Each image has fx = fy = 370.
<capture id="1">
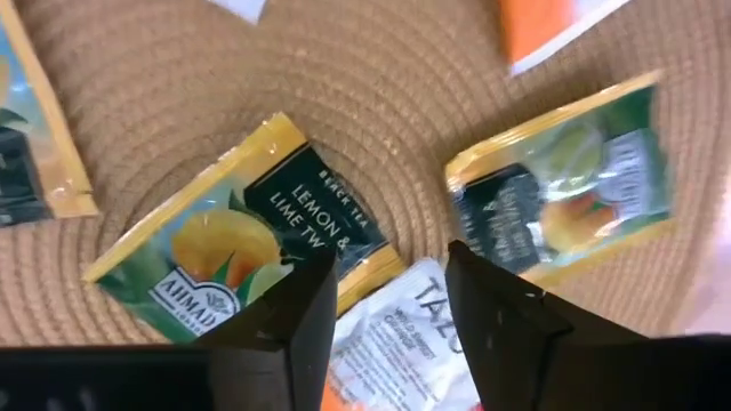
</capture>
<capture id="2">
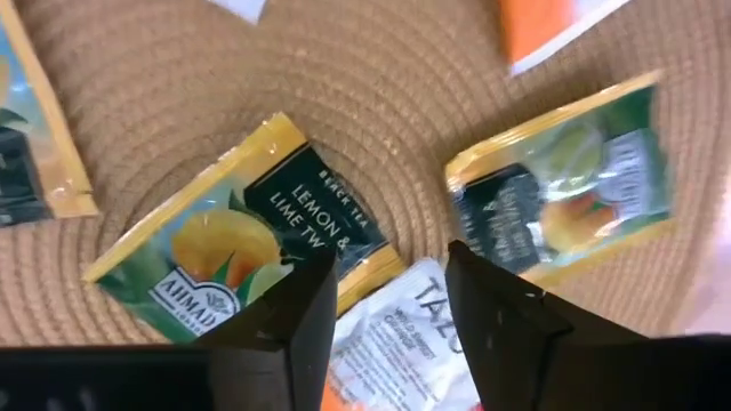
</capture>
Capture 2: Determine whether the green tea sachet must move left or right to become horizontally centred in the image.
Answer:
left
